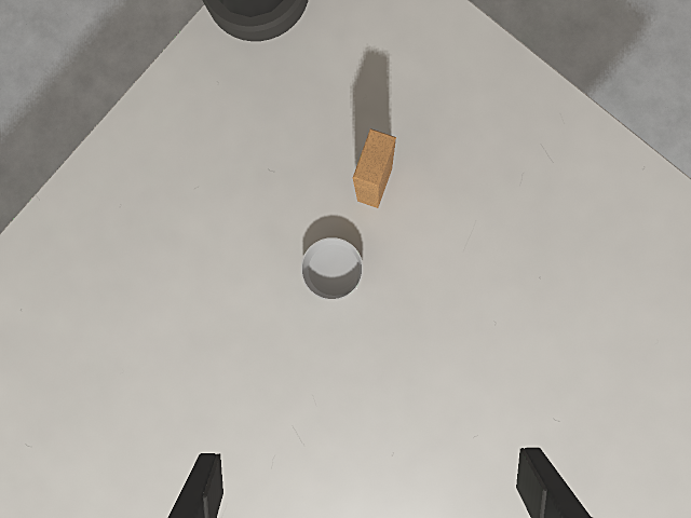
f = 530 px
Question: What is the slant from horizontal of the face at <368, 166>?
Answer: roughly 0°

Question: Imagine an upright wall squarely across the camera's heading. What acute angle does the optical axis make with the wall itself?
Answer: roughly 5°

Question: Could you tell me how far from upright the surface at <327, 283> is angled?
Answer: roughly 90°

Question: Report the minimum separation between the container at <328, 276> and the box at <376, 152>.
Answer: roughly 3.5 cm

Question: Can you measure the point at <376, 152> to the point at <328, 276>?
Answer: roughly 12.5 cm

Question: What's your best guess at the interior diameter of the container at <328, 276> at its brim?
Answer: roughly 4.6 cm

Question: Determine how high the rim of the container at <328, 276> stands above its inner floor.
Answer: roughly 1.9 cm

